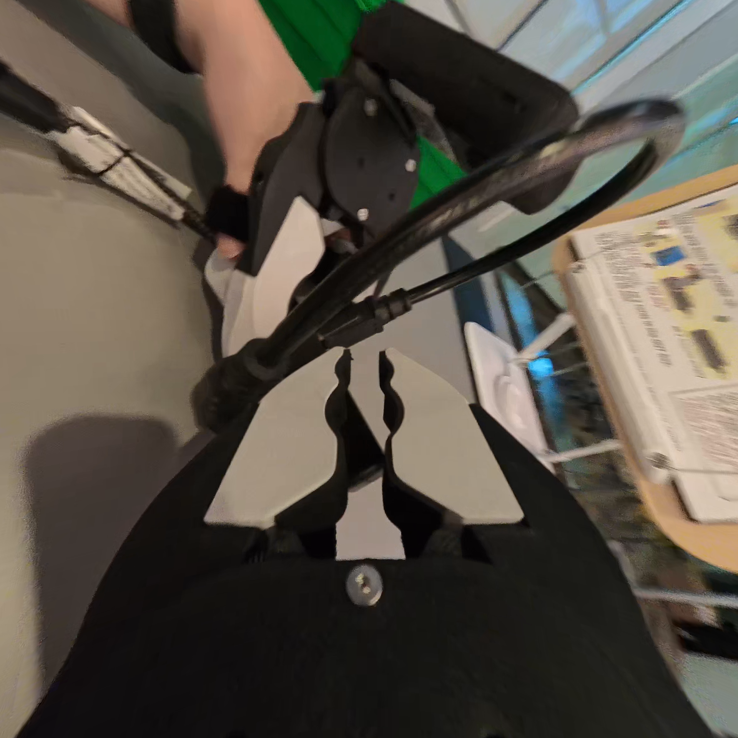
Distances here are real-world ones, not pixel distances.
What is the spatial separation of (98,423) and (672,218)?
0.486 metres

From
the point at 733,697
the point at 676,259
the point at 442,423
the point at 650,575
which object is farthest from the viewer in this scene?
the point at 650,575

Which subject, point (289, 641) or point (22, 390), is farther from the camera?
point (22, 390)

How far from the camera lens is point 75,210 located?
0.491ft

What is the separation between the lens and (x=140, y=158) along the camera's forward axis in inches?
6.55

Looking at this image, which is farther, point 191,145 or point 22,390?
point 191,145

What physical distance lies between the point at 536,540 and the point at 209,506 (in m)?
0.067

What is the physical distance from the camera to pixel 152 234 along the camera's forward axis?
0.171 m

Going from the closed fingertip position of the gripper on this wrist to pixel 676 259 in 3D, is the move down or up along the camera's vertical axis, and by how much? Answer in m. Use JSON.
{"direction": "up", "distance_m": 0.098}

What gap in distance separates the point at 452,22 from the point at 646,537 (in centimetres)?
466.7

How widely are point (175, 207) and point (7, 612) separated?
0.190m

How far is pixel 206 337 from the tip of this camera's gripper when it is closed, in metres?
0.094

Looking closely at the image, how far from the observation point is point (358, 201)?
0.153m

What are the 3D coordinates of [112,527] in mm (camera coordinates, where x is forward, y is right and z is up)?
(122, -101, -62)

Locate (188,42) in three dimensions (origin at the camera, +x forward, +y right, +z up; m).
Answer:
(0.152, -0.089, 0.160)

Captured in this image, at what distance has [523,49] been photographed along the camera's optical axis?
230.1 centimetres

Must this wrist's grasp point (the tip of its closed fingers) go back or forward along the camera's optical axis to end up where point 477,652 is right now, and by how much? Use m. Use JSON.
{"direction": "back", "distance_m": 0.102}

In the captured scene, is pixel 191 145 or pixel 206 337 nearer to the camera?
pixel 206 337

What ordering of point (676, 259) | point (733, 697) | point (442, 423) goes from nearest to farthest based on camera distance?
1. point (442, 423)
2. point (676, 259)
3. point (733, 697)

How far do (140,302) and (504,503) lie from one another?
0.180 meters

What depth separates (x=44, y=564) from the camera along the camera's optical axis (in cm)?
10.7

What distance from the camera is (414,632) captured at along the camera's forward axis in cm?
4.5

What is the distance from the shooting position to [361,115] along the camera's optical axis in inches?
5.25

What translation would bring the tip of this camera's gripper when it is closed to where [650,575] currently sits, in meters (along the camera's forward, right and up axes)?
(3.165, 3.008, -2.215)

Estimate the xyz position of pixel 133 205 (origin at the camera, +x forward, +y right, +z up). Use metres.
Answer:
(0.171, -0.130, 0.090)

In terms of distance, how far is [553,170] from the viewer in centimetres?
6.4

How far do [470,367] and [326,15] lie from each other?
35.5 centimetres
